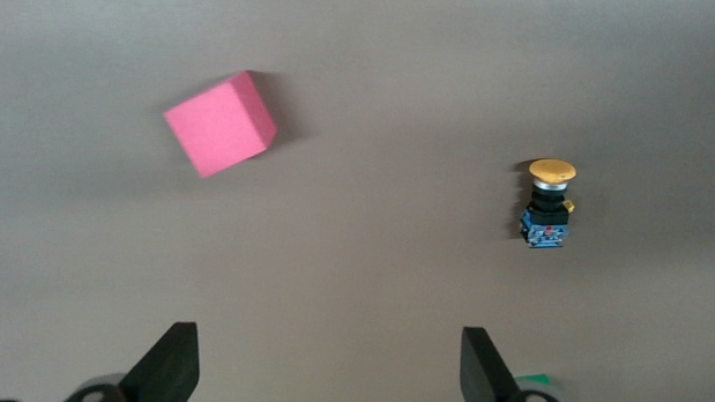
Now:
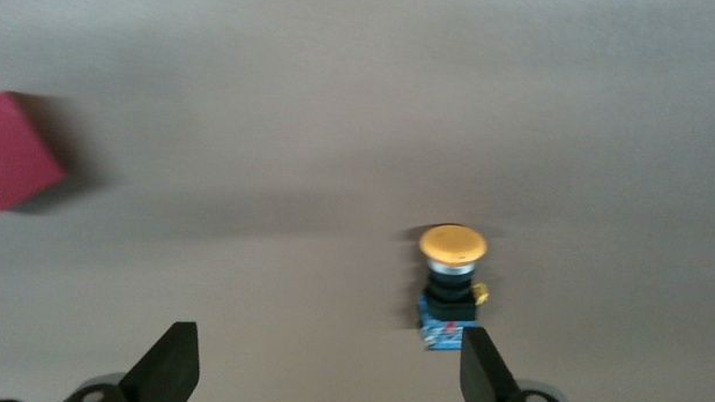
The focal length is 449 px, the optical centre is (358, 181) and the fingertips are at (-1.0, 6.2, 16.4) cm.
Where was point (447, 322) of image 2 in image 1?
[546, 226]
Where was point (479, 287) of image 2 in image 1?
[569, 202]
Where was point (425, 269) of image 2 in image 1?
[530, 189]
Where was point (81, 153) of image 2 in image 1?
[292, 113]
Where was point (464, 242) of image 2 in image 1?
[560, 168]
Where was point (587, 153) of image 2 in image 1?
[644, 105]
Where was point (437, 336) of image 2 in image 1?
[538, 237]
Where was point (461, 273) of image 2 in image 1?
[558, 189]
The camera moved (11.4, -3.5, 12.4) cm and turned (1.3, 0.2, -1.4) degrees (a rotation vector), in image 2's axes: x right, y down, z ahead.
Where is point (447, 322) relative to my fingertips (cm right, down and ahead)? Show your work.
Same point in image 1: (546, 226)
Lens distortion: small
Without the rotation = (546, 226) rotated by (-1.3, -0.2, 1.4) degrees = (543, 241)
Parallax in x = 543 − 447 = 96 px
Pixels from centre = 543 − 358 = 185 px
Depth = (focal length × move right − pixels from centre × move ahead) ÷ parallax = (449 × 11.4 − 185 × 12.4) ÷ 96 = (5118.6 − 2294) ÷ 96 = 2824.6 ÷ 96 = 29.4 cm
Right of the camera = (x − centre x) × depth ÷ focal length = (447 − 358) × 29.4 ÷ 449 = 5.8 cm
Down from the camera = (y − centre y) × depth ÷ focal length = (322 − 181) × 29.4 ÷ 449 = 9.2 cm
From the fingertips = (right, down, depth) − fingertips = (5.8, 9.2, 29.4) − (-1.0, 6.2, 16.4) = (6.8, 3.0, 13.0) cm
Would the fingertips close on that exact spot? no
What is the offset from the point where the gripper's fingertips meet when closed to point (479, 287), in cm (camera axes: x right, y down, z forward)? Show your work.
Same point in image 1: (569, 202)
Lens distortion: small
Without the rotation = (569, 202) rotated by (-1.3, -0.2, 1.4) degrees = (567, 217)
Parallax in x = 567 − 479 = 88 px
Pixels from centre = 567 − 358 = 209 px
Depth = (focal length × move right − pixels from centre × move ahead) ÷ parallax = (449 × 11.4 − 209 × 12.4) ÷ 88 = (5118.6 − 2591.6) ÷ 88 = 2527 ÷ 88 = 28.7 cm
Right of the camera = (x − centre x) × depth ÷ focal length = (479 − 358) × 28.7 ÷ 449 = 7.7 cm
Down from the camera = (y − centre y) × depth ÷ focal length = (287 − 181) × 28.7 ÷ 449 = 6.8 cm
From the fingertips = (right, down, depth) − fingertips = (7.7, 6.8, 28.7) − (-1.0, 6.2, 16.4) = (8.7, 0.6, 12.3) cm
Would the fingertips close on that exact spot? no
